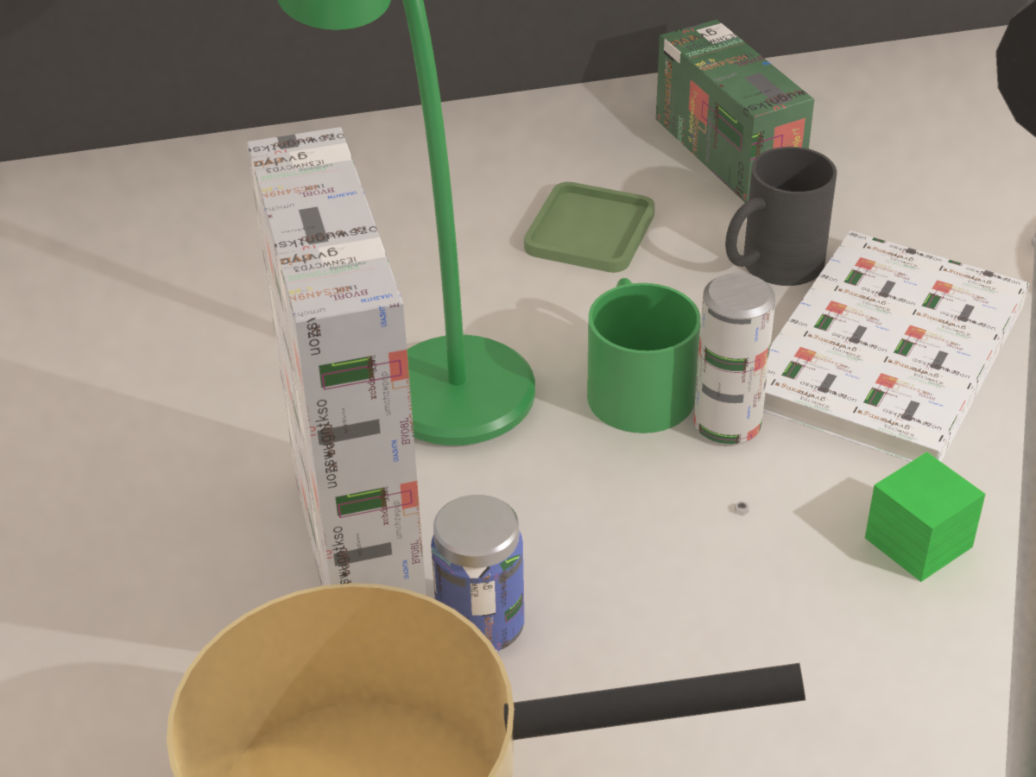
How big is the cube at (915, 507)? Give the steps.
Real size ≈ 8.4 cm
Opposite edges: (880, 480), (968, 549)
Apparent size = sqrt((968 - 880)^2 + (549 - 480)^2) = 112 px
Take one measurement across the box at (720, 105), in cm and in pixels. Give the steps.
Real size ≈ 11.5 cm
Opposite edges: (683, 145), (764, 59)
Apparent size = sqrt((764 - 683)^2 + (145 - 59)^2) = 118 px
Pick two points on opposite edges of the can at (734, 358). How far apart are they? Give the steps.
Real size ≈ 5.1 cm
Opposite edges: (699, 355), (767, 362)
Apparent size = sqrt((767 - 699)^2 + (362 - 355)^2) = 68 px
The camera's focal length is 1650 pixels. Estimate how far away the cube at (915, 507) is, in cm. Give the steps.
Depth = focal length * real size / apparent size = 1650 * 8.4 / 112 = 123.8 cm
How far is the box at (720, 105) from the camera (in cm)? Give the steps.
Depth = focal length * real size / apparent size = 1650 * 11.5 / 118 = 160.8 cm
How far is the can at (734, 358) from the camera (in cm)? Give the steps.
Depth = focal length * real size / apparent size = 1650 * 5.1 / 68 = 123.8 cm
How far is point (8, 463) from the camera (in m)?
1.284
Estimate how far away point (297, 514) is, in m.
1.237
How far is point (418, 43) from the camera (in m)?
1.138
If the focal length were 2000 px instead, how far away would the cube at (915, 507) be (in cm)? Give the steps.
Depth = focal length * real size / apparent size = 2000 * 8.4 / 112 = 150.0 cm
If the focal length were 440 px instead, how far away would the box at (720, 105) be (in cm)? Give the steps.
Depth = focal length * real size / apparent size = 440 * 11.5 / 118 = 42.9 cm
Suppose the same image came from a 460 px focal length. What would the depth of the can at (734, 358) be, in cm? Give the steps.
Depth = focal length * real size / apparent size = 460 * 5.1 / 68 = 34.5 cm
